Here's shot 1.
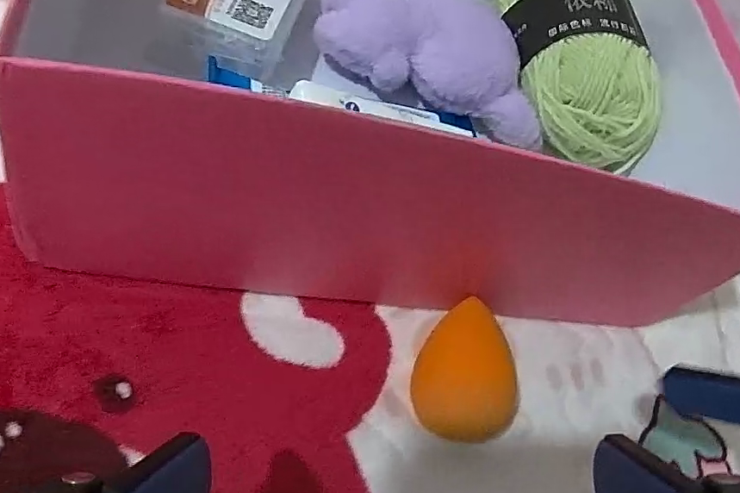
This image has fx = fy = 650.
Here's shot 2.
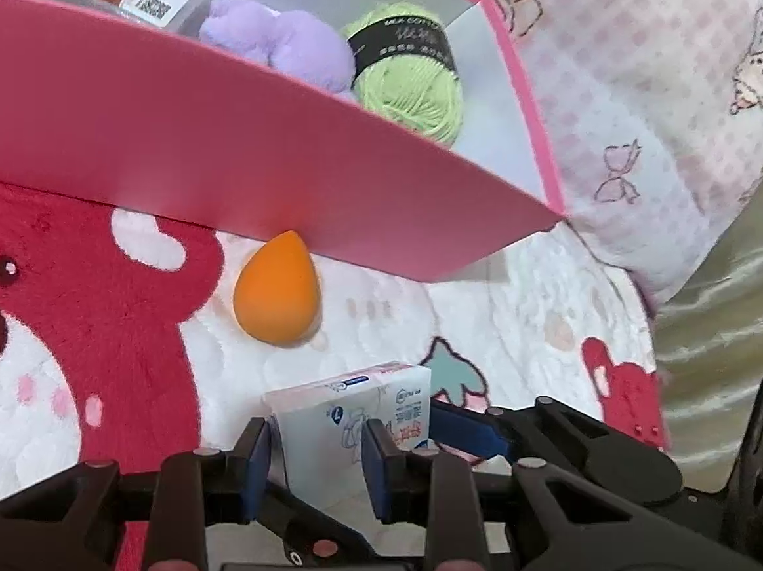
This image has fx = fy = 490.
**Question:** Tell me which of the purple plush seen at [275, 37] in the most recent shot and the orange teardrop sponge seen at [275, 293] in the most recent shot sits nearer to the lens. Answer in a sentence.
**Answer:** The orange teardrop sponge is nearer the lens.

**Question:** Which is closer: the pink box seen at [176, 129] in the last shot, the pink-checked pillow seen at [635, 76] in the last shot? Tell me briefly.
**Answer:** The pink box, by the look of it.

